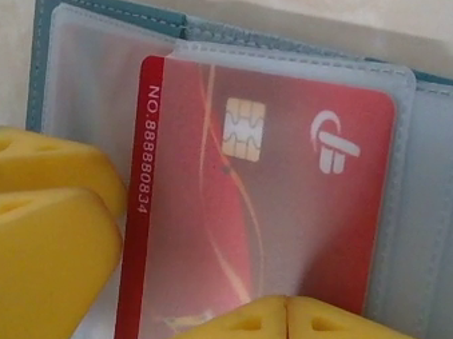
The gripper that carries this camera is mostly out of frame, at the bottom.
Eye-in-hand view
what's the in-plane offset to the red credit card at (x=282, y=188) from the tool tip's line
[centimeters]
left: 0.1, up: 2.2

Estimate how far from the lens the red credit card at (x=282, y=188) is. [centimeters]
9.3

